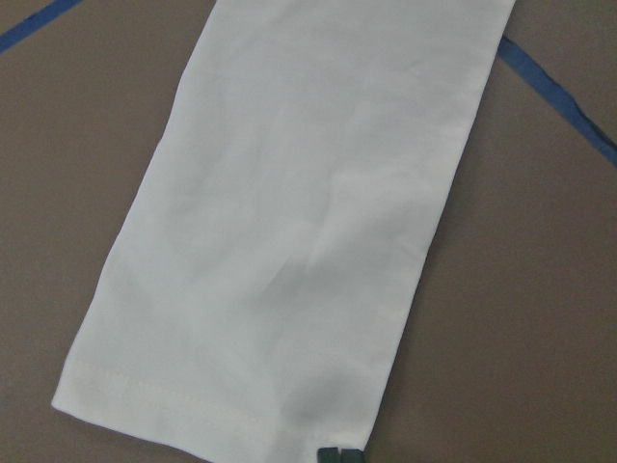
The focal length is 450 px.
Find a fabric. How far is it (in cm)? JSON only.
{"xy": [238, 337], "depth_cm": 17.0}
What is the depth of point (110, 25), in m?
0.220
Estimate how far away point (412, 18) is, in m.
0.201
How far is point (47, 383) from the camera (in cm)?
17.6
